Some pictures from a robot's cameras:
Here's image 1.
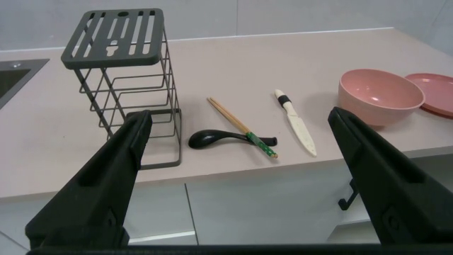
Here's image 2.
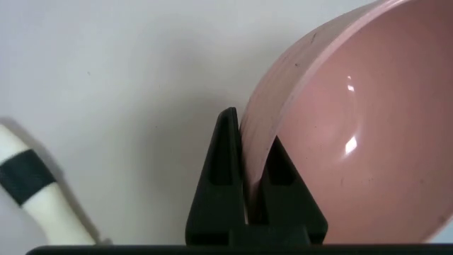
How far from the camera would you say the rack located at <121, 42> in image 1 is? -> about 28.1 cm
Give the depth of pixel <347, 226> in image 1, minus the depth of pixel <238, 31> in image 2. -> 50.7 cm
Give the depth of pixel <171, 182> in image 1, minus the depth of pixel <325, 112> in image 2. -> 23.3 cm
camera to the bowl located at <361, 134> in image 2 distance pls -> about 16.1 cm
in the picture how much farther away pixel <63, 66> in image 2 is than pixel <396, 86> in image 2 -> about 4.2 cm
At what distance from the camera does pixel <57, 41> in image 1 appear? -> about 79.4 cm
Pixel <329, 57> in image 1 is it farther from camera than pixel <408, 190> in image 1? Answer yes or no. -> yes
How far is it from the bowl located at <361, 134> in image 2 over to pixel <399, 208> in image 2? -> about 5.3 cm
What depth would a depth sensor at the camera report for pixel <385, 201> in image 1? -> about 8.5 cm
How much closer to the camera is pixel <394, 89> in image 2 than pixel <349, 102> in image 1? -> 29.9 cm
